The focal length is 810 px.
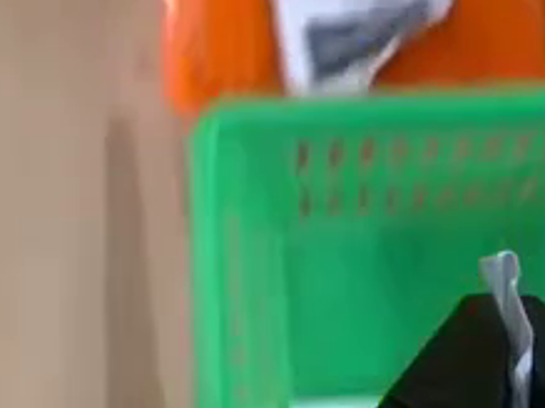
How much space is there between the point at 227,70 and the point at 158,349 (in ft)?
0.233

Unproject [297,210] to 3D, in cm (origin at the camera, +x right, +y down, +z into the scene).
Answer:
(0.7, 0.1, 19.8)

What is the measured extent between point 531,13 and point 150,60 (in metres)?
0.108

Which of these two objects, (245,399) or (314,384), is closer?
(245,399)

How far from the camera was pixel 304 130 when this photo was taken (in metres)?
0.164

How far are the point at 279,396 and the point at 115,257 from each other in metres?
0.058

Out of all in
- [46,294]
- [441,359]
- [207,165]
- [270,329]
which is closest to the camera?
[441,359]

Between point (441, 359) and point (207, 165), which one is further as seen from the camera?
point (207, 165)

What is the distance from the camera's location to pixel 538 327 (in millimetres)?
88

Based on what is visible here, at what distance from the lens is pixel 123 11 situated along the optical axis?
0.234 metres

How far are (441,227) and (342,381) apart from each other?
0.047 m

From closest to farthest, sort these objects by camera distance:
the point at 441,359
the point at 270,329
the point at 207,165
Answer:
the point at 441,359 → the point at 207,165 → the point at 270,329

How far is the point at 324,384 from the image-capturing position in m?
0.202

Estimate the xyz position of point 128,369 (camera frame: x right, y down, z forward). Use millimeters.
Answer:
(-34, 40, 209)

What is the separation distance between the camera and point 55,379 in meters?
0.209

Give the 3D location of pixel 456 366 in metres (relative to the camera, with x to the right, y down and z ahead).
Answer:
(0.019, 0.017, 0.080)

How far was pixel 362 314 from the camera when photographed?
20.5 centimetres

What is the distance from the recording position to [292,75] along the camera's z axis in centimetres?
21.8

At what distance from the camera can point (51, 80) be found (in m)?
0.229

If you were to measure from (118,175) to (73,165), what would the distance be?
0.038 ft

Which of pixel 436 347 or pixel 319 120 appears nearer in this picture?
pixel 436 347

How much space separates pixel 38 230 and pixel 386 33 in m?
0.103

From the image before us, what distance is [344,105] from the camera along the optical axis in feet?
0.525
